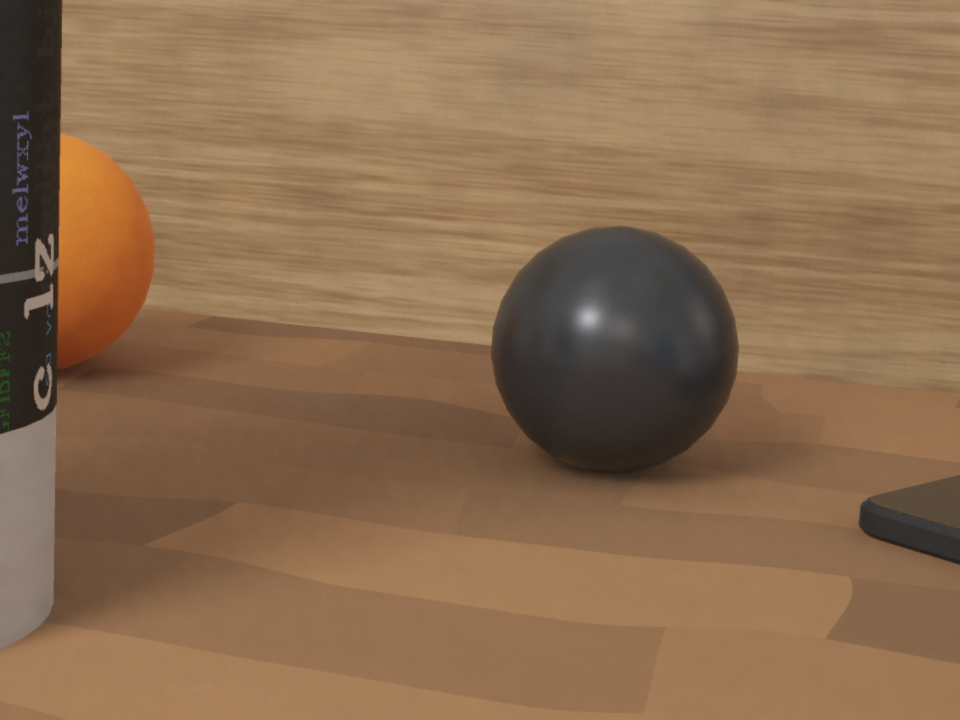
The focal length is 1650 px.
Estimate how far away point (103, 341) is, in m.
0.52
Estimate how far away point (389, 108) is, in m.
0.76
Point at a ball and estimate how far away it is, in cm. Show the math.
Position in the image: (615, 349)
Edge pixels: (491, 349), (738, 349)
Apparent span = 738 - 491 = 247 px
Physical span ≈ 6.5 cm
Depth = focal length * physical span / apparent span = 1650 * 6.5 / 247 = 43.4 cm
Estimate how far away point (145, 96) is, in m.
0.79
